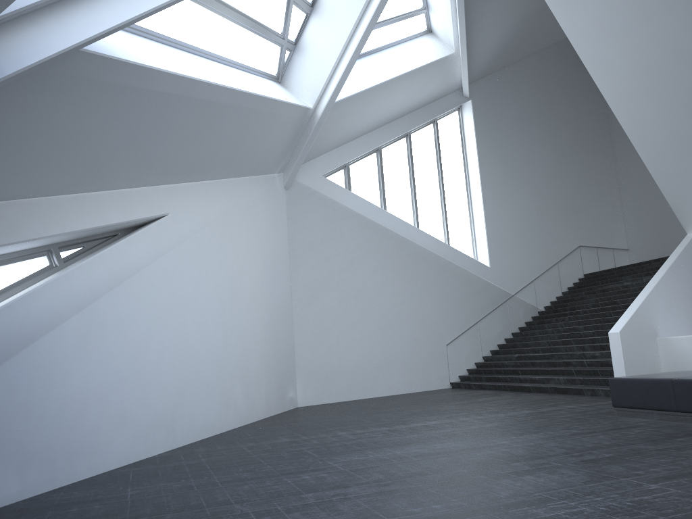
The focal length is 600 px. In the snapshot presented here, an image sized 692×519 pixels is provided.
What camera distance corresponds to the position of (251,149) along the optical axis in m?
12.3

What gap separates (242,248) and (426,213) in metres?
8.52

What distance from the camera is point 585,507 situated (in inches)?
169

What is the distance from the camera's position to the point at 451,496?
4.87 metres

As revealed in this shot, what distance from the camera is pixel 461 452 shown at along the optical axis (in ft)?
22.5

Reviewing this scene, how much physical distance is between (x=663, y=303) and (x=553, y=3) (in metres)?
6.99

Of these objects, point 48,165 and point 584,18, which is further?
point 584,18

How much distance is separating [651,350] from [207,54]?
418 inches

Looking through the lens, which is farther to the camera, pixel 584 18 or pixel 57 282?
pixel 584 18

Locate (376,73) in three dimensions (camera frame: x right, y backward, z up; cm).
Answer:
(80, -1602, 498)

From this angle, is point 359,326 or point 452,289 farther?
point 452,289

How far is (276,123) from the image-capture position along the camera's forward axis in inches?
496

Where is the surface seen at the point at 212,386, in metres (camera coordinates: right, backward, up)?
(-2.31, -10.35, -2.19)

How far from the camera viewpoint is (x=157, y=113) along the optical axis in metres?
8.17

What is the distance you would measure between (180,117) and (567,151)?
18558mm

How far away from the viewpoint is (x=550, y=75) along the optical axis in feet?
77.9

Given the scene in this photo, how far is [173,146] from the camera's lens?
30.3ft

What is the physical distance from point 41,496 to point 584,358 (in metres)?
12.3

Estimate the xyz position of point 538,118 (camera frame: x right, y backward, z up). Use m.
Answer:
(7.30, -22.77, 5.35)

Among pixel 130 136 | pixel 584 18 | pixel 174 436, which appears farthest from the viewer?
pixel 584 18

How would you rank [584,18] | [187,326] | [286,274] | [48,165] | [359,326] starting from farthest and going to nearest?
[359,326], [286,274], [584,18], [187,326], [48,165]

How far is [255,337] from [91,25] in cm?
802

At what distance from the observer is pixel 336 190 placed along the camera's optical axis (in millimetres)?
16670
